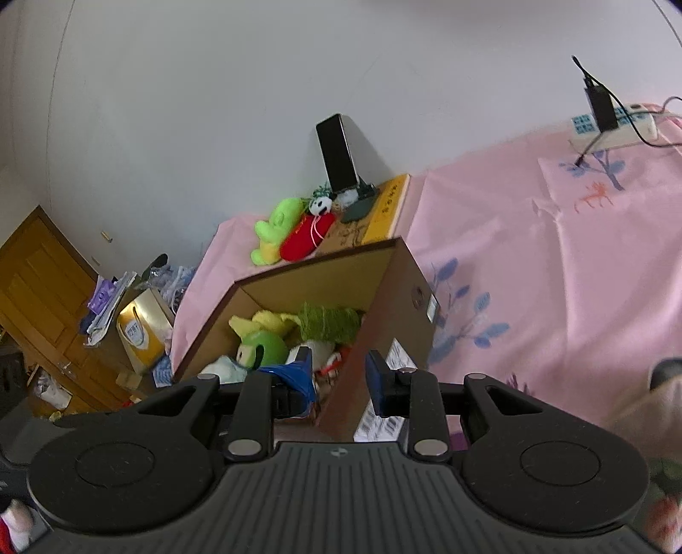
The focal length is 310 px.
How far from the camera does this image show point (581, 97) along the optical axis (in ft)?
1.256

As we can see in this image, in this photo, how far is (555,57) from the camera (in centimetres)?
35.6

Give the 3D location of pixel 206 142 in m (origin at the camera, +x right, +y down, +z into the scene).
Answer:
(-0.376, -0.377, 0.775)

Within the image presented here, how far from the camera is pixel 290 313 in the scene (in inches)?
20.44

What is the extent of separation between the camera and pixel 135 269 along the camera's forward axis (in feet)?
5.213

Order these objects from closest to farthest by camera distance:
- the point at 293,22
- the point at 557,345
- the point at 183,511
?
the point at 183,511 < the point at 557,345 < the point at 293,22

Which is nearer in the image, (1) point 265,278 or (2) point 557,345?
(2) point 557,345

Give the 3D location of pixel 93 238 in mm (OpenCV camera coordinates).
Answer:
(-1588, -253, 1575)

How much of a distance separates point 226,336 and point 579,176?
1.958 feet

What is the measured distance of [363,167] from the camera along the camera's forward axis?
69.0cm

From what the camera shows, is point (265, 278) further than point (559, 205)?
Yes

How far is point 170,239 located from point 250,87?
32.51 inches

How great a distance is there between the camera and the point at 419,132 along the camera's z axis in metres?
0.583

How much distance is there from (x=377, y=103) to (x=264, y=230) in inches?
14.68

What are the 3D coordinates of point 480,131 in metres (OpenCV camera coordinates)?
(0.270, -0.285, 0.529)

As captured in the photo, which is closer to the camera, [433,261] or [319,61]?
[433,261]

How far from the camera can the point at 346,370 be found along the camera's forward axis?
0.227m

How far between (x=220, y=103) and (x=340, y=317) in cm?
62.8

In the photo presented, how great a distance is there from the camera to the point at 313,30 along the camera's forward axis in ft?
1.577

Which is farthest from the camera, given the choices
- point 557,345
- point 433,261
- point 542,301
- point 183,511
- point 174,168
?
point 174,168

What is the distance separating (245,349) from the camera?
40.8 centimetres

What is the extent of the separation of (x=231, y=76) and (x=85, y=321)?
1233 mm

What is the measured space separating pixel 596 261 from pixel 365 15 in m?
0.541
